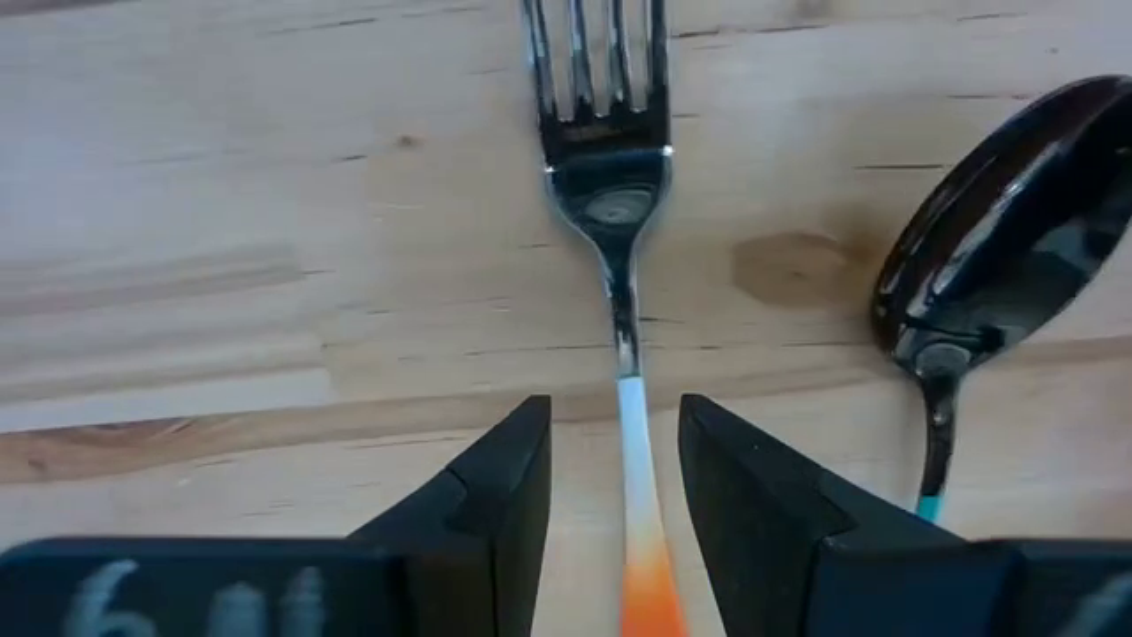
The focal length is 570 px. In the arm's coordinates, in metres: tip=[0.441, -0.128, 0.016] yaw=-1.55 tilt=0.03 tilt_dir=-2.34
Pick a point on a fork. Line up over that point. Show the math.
Fork: pixel (618, 337)
Going straight down, the gripper lands at: (612, 367)
Gap right in the picture ≈ 0.001 m
Gap up in the picture ≈ 0.008 m
Picture right, in the arm's axes = (cos(yaw), sin(yaw)) = (cos(-1.55), sin(-1.55)) = (0.021, -1.000)
Picture up, in the arm's axes = (-sin(yaw), cos(yaw)) = (1.000, 0.021)
Move = gap right × picture right + gap up × picture up = 0.001 × (0.021, -1.000) + 0.008 × (1.000, 0.021) = (0.008, -0.001) m
New position = tip + move = (0.441, -0.128) + (0.008, -0.001) = (0.449, -0.129) m
Distance to move = √(0.008² + (-0.001)²) = 0.008 m
Lined up to begin with (within 0.02 m)? 0.008 < 0.02, so yes
